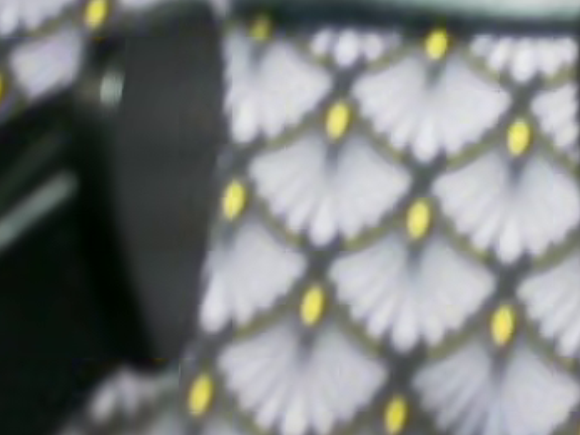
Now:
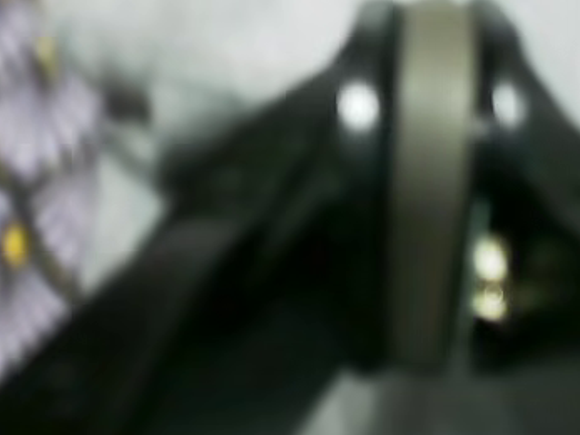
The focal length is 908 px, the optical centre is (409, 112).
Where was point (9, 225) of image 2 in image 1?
out of view
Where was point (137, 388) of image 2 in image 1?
on the gripper
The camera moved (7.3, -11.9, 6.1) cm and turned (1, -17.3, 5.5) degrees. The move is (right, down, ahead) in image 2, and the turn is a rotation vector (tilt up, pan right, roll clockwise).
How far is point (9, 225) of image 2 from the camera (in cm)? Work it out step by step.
In image 1: out of view, so can't triangulate
Depth by eye ≈ 17.5 cm
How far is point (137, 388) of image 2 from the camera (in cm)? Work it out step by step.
In image 1: it moves with the camera, so can't triangulate
Depth by eye ≈ 6.3 cm
